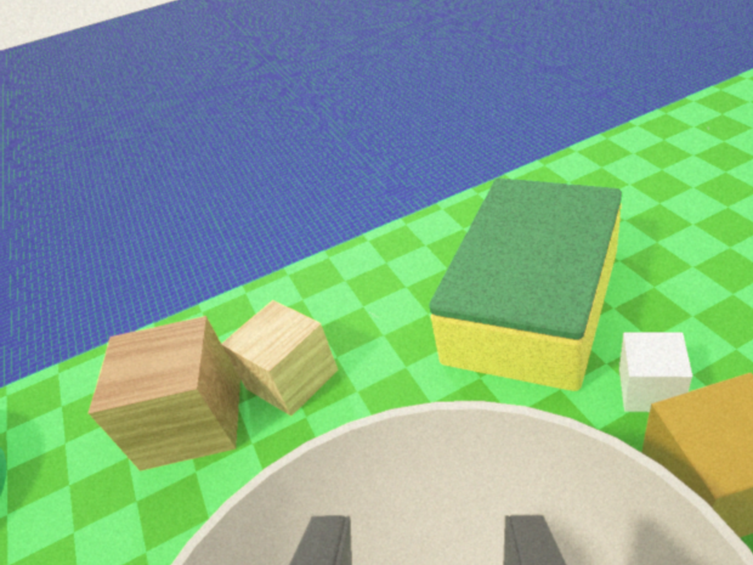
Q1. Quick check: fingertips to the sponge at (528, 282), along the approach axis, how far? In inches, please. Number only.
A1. 5.7

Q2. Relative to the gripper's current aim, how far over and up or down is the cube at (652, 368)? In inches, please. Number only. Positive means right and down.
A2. 3.6, -0.1

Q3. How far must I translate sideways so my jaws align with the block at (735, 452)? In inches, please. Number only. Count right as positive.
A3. 4.0

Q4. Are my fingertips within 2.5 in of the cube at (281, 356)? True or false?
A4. False.

